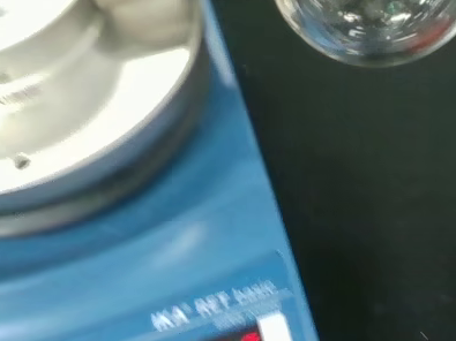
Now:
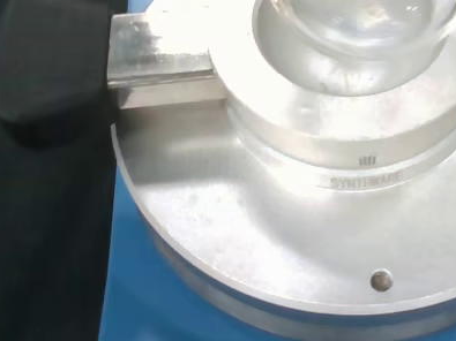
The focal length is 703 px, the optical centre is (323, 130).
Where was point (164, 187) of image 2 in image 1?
out of view
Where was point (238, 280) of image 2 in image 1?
out of view
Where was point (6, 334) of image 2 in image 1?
out of view
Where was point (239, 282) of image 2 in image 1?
out of view
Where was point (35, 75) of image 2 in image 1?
out of view
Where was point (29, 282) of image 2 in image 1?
out of view
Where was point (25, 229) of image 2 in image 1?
out of view
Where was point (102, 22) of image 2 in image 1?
out of view
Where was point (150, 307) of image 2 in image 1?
out of view
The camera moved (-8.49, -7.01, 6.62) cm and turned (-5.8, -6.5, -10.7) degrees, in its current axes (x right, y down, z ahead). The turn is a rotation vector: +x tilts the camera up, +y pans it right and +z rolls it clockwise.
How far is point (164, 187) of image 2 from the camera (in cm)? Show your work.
Same point in image 1: out of view, so can't triangulate
Depth ~ 19.7 cm
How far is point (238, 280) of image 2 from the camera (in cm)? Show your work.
Same point in image 1: out of view, so can't triangulate
Depth ~ 18.4 cm
